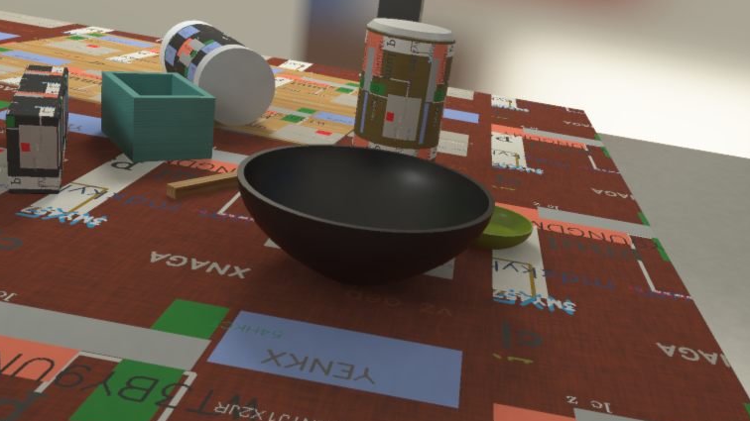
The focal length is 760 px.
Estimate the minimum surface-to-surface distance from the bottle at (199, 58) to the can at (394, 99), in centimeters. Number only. 12.4
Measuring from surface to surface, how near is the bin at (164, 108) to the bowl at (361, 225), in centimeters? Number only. 13.2
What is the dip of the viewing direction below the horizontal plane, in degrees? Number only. 20
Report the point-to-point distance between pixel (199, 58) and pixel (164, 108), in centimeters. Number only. 12.4
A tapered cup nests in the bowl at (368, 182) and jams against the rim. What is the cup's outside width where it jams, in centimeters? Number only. 13.7
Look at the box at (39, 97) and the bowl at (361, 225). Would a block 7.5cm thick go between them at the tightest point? Yes.
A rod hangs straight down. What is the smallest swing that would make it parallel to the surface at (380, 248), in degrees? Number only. 21
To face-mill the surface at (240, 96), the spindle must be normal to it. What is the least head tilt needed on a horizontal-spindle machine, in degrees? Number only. 0
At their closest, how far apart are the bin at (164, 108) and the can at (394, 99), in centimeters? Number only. 10.5
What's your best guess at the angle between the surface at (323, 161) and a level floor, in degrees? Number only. 69
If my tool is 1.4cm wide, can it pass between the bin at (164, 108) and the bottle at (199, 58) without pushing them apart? Yes.
